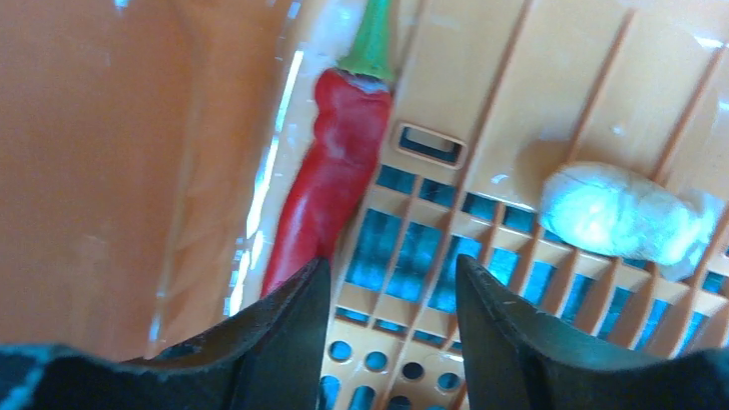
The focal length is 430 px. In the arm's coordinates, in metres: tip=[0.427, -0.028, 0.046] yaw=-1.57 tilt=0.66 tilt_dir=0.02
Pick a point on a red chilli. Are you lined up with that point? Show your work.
Red chilli: pixel (354, 98)
Going straight down, the gripper lands at: (392, 248)
Gap right in the image ≈ -0.012 m
Gap up in the image ≈ 0.056 m
Image right, in the arm's axes = (cos(yaw), sin(yaw)) = (cos(-1.57), sin(-1.57)) = (0.001, -1.000)
Image up, in the arm's axes = (-sin(yaw), cos(yaw)) = (1.000, 0.001)
Move = gap right · image right + gap up · image up = -0.012 · (0.001, -1.000) + 0.056 · (1.000, 0.001) = (0.056, 0.012) m
Target = tip + move = (0.427, -0.028) + (0.056, 0.012) = (0.483, -0.016) m
Length of the move = √(0.056² + 0.012²) = 0.057 m
Lined up (within 0.02 m)? 0.057 ≥ 0.02, so no
